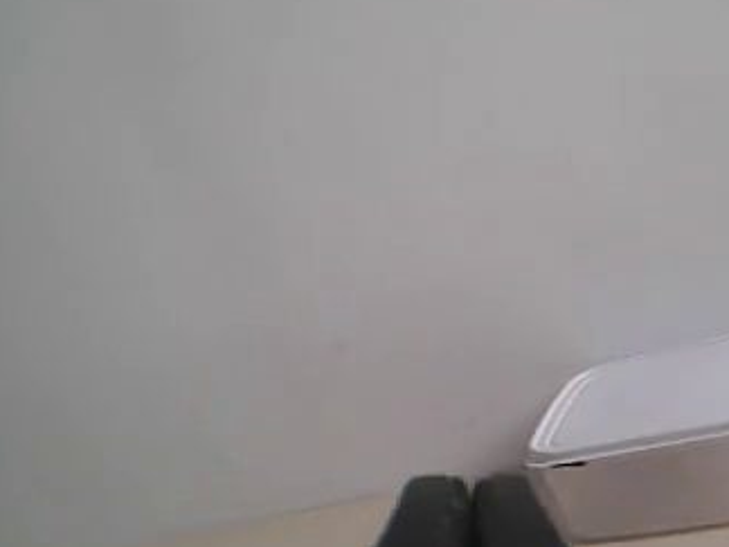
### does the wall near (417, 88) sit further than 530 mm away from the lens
Yes

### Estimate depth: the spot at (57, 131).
878 mm

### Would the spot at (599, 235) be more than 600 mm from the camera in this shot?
Yes

